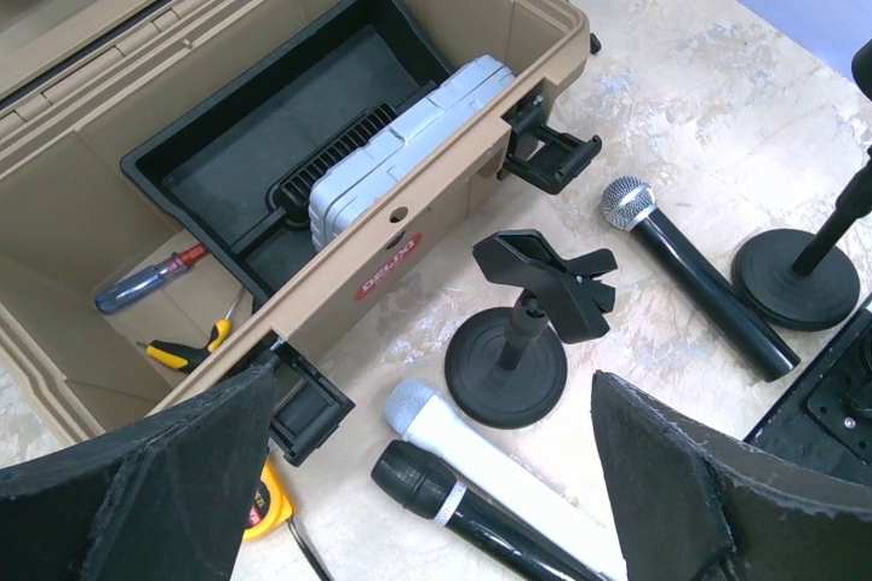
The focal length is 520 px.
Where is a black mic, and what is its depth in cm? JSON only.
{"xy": [634, 214], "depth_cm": 49.0}
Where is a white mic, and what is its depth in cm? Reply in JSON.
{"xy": [423, 418], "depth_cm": 41.4}
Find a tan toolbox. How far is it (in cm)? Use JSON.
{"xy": [52, 224], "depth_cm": 39.2}
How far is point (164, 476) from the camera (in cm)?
8.9
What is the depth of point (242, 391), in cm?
12.2
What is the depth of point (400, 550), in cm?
42.1
